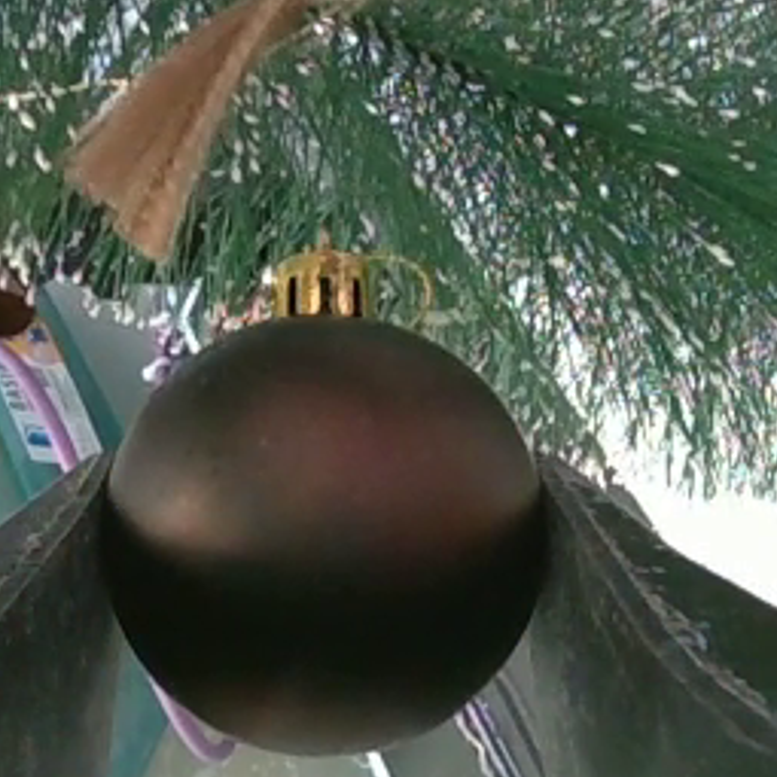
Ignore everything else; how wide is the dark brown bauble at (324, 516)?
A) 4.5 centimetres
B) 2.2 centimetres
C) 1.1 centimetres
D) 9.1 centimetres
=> A) 4.5 centimetres
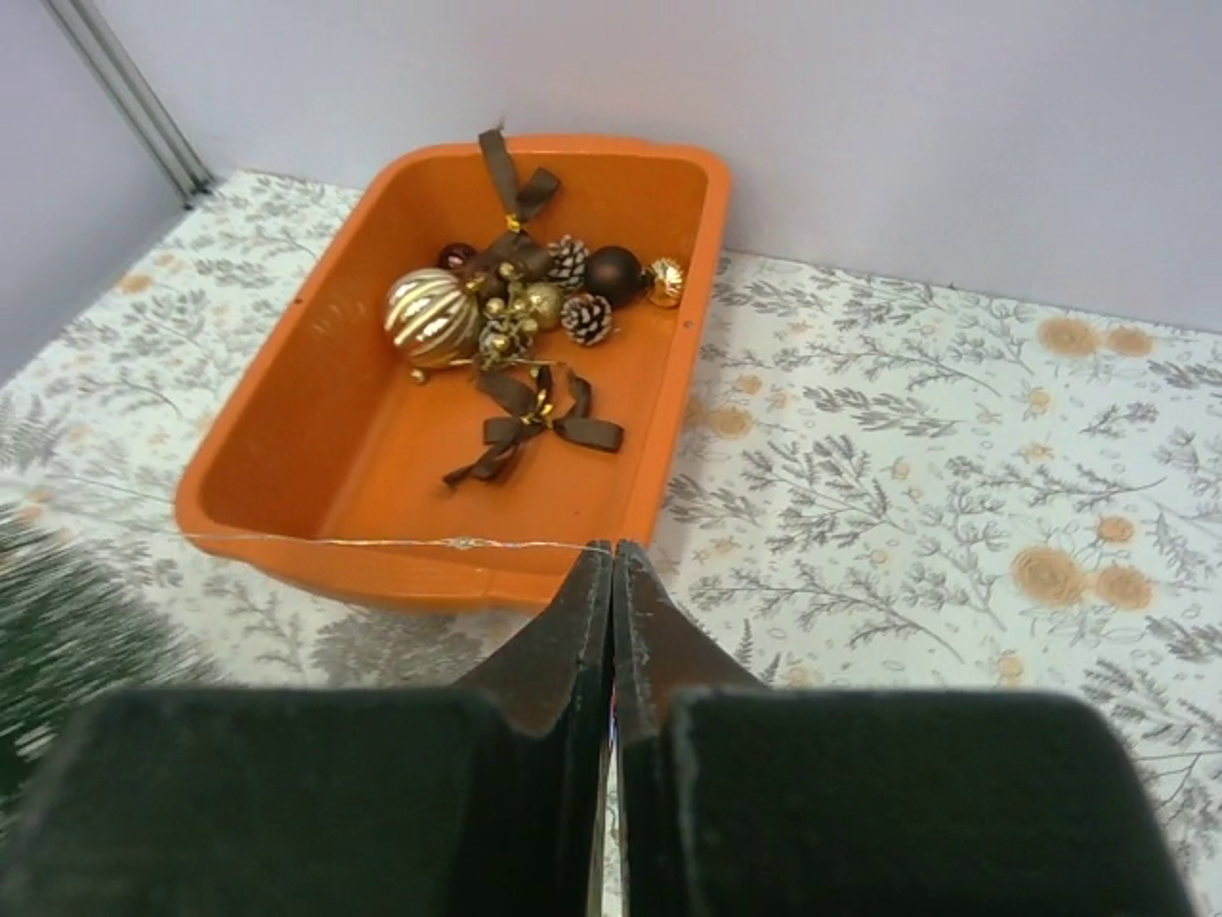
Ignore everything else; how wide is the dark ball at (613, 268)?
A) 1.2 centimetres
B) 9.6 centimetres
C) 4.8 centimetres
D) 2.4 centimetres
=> C) 4.8 centimetres
